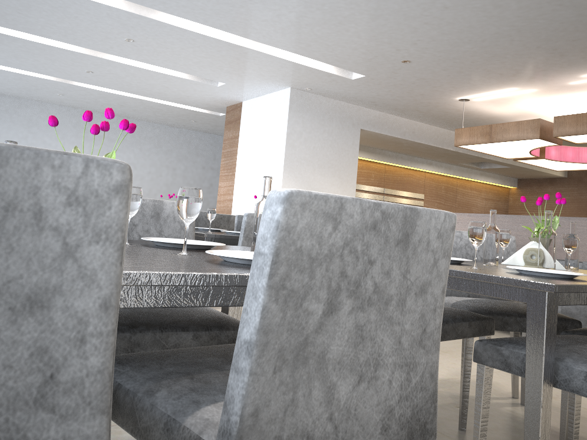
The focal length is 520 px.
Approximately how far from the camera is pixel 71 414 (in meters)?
0.47

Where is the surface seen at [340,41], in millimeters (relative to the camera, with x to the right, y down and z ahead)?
(453, -1702, 4850)

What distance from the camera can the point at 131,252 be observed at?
1.01 metres

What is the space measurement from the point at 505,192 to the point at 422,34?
797 centimetres

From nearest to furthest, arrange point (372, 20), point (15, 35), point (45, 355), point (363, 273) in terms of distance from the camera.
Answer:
point (45, 355) < point (363, 273) < point (372, 20) < point (15, 35)

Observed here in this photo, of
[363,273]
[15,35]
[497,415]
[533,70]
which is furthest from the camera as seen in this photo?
[15,35]

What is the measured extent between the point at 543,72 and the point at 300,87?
2844 millimetres

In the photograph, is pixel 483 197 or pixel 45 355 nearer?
pixel 45 355

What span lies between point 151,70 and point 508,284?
6.01 meters

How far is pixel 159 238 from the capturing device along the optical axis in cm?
141

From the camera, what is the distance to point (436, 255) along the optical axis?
840 mm

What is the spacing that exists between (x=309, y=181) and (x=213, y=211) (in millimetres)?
3981

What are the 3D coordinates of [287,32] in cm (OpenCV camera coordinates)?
(-5, -175, 473)

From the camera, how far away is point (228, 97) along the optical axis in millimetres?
7532

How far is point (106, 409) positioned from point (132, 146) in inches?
399

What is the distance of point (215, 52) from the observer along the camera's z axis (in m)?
5.52

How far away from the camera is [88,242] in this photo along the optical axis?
457 mm

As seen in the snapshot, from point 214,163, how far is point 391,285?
415 inches

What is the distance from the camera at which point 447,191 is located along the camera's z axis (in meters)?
10.4

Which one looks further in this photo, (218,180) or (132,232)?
(218,180)

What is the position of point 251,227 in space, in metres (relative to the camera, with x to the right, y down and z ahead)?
(-0.21, 0.03, 2.65)

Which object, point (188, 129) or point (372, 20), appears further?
point (188, 129)

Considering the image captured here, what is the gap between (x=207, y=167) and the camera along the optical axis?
1098 centimetres
